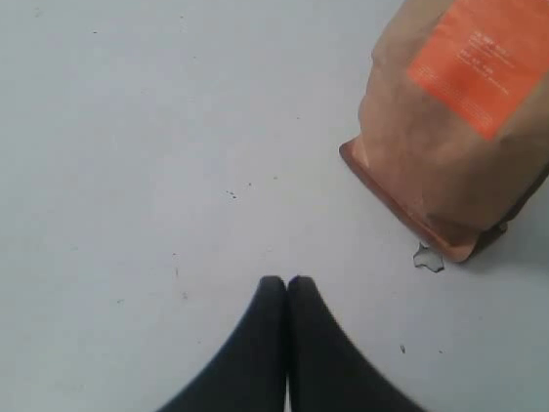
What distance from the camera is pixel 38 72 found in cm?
37.6

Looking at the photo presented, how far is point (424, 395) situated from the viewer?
268 mm

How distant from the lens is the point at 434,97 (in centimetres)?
27.3

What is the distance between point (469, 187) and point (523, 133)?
0.047 m

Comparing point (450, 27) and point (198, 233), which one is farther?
point (198, 233)

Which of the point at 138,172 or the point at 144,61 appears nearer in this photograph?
the point at 138,172

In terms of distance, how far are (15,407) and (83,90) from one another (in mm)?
230

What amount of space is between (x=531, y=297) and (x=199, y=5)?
0.382 m

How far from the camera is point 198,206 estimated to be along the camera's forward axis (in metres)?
0.321

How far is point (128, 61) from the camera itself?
1.311 ft

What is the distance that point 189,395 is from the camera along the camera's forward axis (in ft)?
0.233

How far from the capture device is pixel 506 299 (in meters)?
0.312

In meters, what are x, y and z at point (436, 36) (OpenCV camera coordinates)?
(0.091, -0.095, 0.268)

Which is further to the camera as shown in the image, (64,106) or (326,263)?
(64,106)

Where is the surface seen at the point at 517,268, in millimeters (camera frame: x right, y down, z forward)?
(164, 42, 328)

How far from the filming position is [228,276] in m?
0.293

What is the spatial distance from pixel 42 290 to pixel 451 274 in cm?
24.8

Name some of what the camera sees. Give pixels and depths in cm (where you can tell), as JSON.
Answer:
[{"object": "pouch", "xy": [468, 108], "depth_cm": 26.0}, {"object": "small clear scrap", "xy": [428, 260]}]
